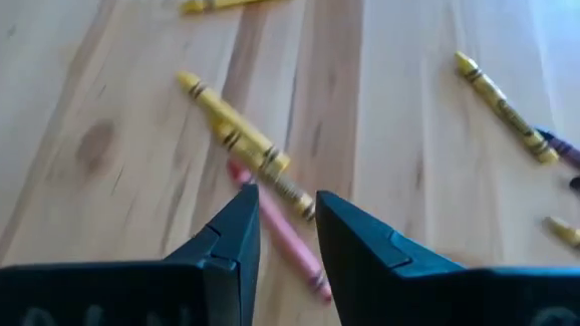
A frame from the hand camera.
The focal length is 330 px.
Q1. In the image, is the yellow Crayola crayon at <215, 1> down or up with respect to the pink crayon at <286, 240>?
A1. up

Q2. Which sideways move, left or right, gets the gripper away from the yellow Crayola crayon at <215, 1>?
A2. right

